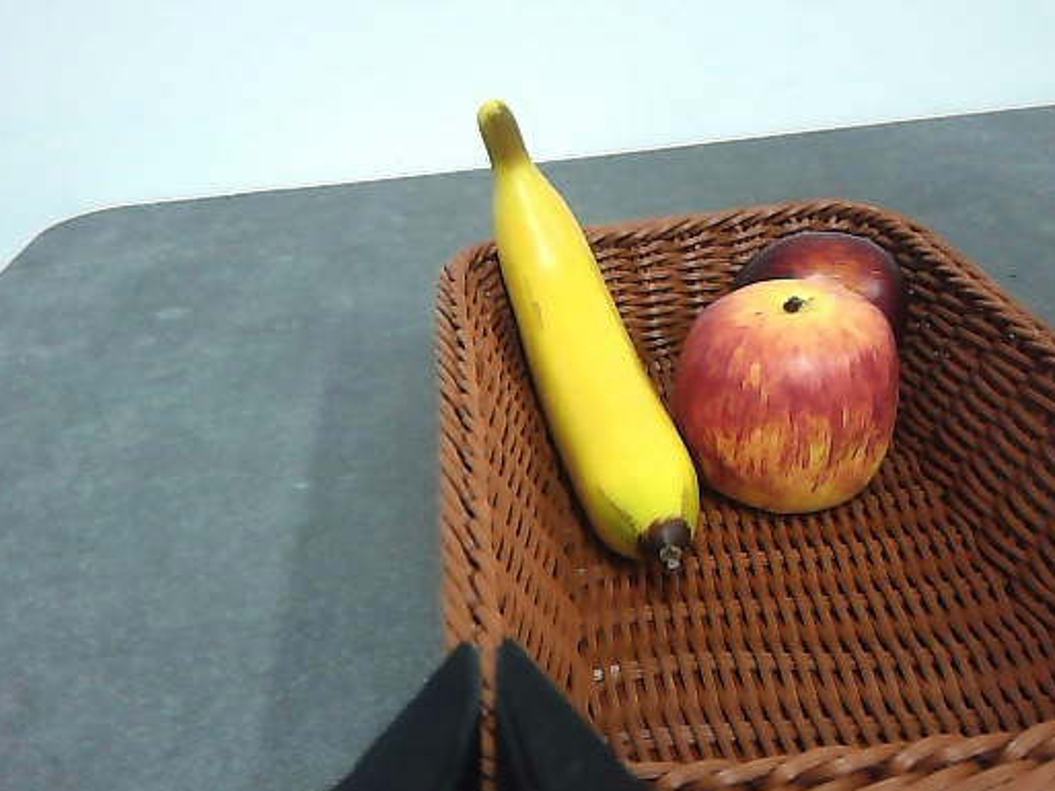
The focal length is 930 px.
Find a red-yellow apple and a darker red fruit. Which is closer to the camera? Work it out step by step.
Red-yellow apple: at (786, 393), depth ≈ 28.0 cm
Darker red fruit: at (829, 264), depth ≈ 33.1 cm
Comparison: 28.0 < 33.1
Answer: red-yellow apple
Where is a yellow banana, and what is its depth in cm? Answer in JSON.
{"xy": [595, 362], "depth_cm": 32.1}
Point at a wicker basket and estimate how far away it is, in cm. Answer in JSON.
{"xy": [967, 750], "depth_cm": 17.5}
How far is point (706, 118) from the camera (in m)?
0.691
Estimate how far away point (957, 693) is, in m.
0.247
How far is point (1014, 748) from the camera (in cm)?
17.5
